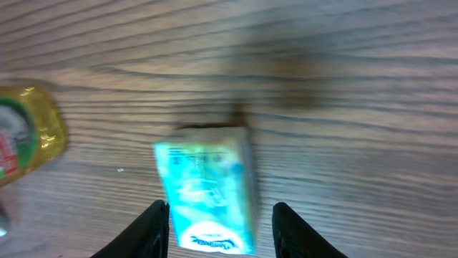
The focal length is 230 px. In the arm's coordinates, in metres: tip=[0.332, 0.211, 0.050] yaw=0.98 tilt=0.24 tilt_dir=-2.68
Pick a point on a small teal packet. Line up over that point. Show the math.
Small teal packet: pixel (202, 155)
Going straight down, the gripper lands at: (235, 185)
Gap right in the image ~ -0.016 m
Gap up in the image ~ 0.015 m
Image right, in the arm's axes = (cos(yaw), sin(yaw)) = (cos(0.98), sin(0.98)) = (0.557, 0.830)
Image up, in the arm's axes = (-sin(yaw), cos(yaw)) = (-0.830, 0.557)
Move = gap right * image right + gap up * image up = -0.016 * (0.557, 0.830) + 0.015 * (-0.830, 0.557) = (-0.021, -0.005) m
New position = tip + move = (0.332, 0.211) + (-0.021, -0.005) = (0.311, 0.206) m
Length of the move = sqrt((-0.021)**2 + (-0.005)**2) = 0.022 m
Lined up before the move (within 0.02 m)? 0.022 >= 0.02, so no
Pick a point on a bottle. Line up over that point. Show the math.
Bottle: pixel (33, 135)
Going straight down, the gripper lands at: (235, 185)
Gap right in the image ~ -0.141 m
Gap up in the image ~ 0.009 m
Image right, in the arm's axes = (cos(yaw), sin(yaw)) = (cos(0.98), sin(0.98)) = (0.557, 0.830)
Image up, in the arm's axes = (-sin(yaw), cos(yaw)) = (-0.830, 0.557)
Move = gap right * image right + gap up * image up = -0.141 * (0.557, 0.830) + 0.009 * (-0.830, 0.557) = (-0.086, -0.112) m
New position = tip + move = (0.332, 0.211) + (-0.086, -0.112) = (0.246, 0.099) m
Length of the move = sqrt((-0.086)**2 + (-0.112)**2) = 0.141 m
Lined up before the move (within 0.02 m)? 0.141 >= 0.02, so no
